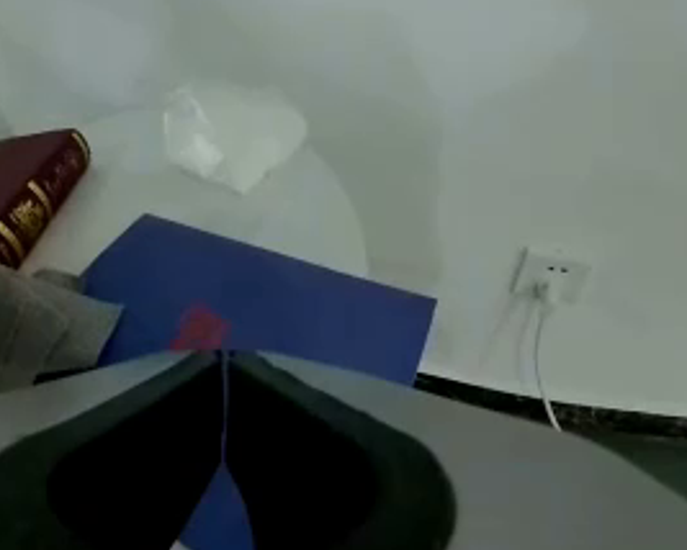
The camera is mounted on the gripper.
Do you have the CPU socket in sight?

No.

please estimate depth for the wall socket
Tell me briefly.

Approximately 0.50m.

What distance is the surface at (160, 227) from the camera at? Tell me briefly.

Looks like 0.25m.

